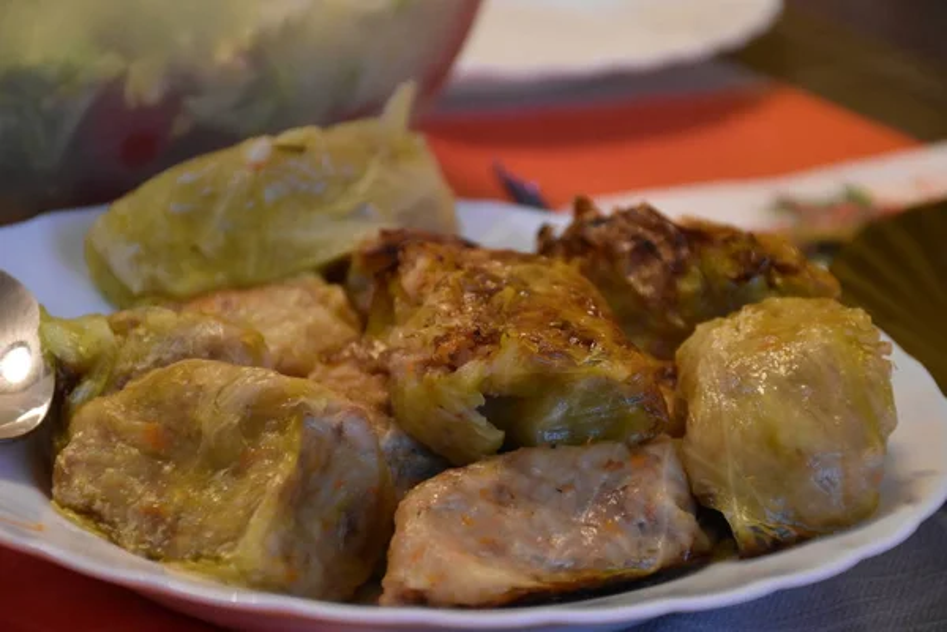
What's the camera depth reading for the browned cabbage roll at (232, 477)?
Around 315 millimeters.
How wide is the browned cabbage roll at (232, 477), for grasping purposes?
45 millimeters, roughly.
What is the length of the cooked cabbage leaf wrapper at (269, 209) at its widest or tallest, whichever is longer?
99 millimeters or so.
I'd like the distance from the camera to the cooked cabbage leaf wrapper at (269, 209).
It's about 411 millimeters away.
